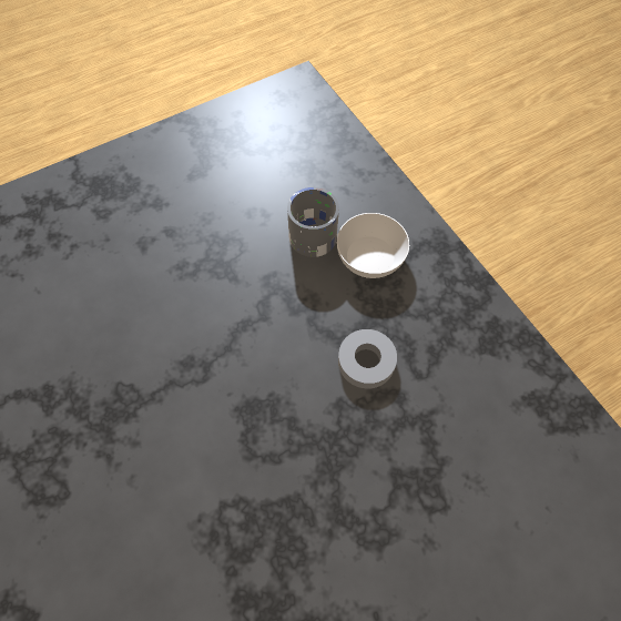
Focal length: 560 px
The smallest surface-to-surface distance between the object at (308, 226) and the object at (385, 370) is 0.13 m.
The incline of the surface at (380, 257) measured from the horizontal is 0 deg.
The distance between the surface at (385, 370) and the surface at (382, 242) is 0.19 m.
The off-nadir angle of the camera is 27 deg.
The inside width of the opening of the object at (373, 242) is 0.09 m.
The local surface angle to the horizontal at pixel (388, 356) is 0 deg.
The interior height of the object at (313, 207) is 0.06 m.
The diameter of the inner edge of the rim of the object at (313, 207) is 0.06 m.
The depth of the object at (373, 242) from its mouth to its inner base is 0.03 m.
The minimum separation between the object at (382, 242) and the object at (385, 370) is 0.07 m.
